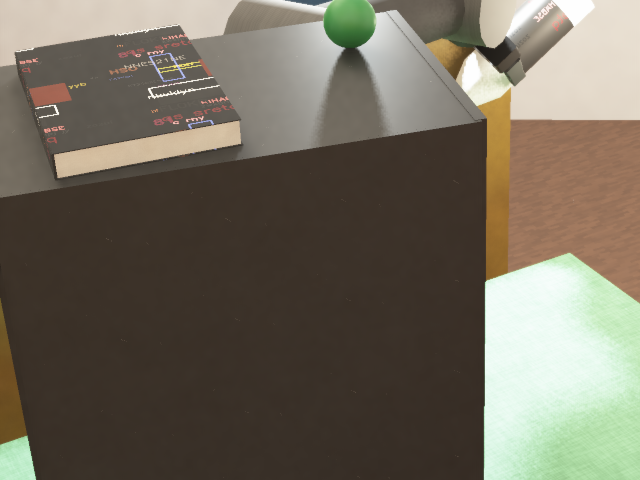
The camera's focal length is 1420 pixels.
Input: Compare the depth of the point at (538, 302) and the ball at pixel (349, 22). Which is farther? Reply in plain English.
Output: Between the point at (538, 302) and the ball at pixel (349, 22), the greater distance from the camera belongs to the point at (538, 302).
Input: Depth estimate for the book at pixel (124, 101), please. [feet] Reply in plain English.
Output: From the lens, the book at pixel (124, 101) is about 4.2 ft away.
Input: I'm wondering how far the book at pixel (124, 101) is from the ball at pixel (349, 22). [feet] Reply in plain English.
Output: Going straight from the ball at pixel (349, 22) to the book at pixel (124, 101) covers 0.8 ft.
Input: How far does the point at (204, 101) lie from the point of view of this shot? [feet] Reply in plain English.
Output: The distance between the lens and the point at (204, 101) is 4.1 ft.
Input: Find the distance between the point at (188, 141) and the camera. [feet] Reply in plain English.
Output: Along the camera's viewing axis, the point at (188, 141) is 4.0 ft out.
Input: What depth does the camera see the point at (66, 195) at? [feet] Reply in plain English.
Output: Along the camera's viewing axis, the point at (66, 195) is 3.9 ft out.
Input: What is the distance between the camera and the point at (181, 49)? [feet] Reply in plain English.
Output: The point at (181, 49) is at a depth of 4.5 ft.
